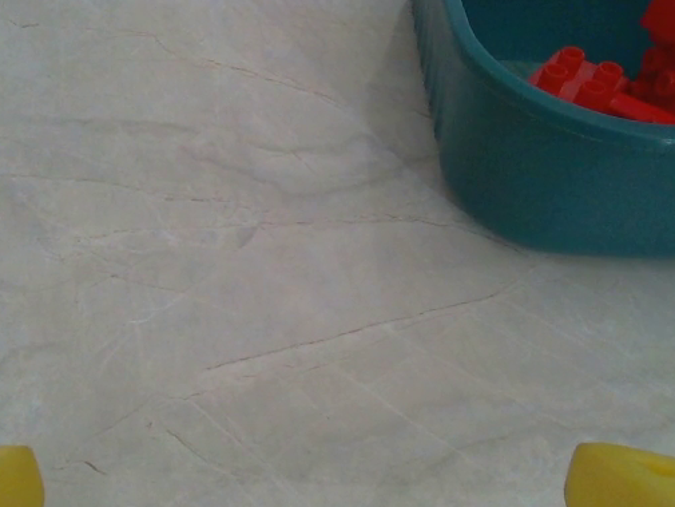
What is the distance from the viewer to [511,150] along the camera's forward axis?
0.159 meters

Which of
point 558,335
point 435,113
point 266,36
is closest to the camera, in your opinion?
point 558,335

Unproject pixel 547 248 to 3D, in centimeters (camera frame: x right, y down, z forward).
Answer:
(7.2, -0.2, 18.5)

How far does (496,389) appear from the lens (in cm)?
15.9

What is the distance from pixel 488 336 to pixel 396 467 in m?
0.054

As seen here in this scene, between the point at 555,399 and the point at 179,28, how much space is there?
0.240m

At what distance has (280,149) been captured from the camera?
0.709 ft

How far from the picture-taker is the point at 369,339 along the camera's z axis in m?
0.165

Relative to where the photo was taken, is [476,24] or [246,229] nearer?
[246,229]

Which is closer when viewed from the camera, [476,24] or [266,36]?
[266,36]

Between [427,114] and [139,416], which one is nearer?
[139,416]

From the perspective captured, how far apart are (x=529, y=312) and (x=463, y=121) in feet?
0.218

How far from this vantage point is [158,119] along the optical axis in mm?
221

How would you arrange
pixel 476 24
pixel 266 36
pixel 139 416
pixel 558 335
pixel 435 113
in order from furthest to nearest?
1. pixel 476 24
2. pixel 266 36
3. pixel 435 113
4. pixel 558 335
5. pixel 139 416

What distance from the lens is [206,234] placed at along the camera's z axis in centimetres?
18.5

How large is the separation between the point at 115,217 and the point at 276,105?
89mm

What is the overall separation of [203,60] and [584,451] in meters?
0.229

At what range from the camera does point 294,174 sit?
20.8 cm

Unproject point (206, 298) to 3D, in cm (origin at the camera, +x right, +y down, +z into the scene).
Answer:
(-4.3, 1.5, 16.8)

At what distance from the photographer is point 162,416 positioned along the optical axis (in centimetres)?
14.3

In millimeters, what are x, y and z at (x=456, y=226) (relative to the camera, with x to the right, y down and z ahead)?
(44, -10, 199)

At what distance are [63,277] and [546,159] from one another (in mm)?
154

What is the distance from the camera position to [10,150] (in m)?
0.202
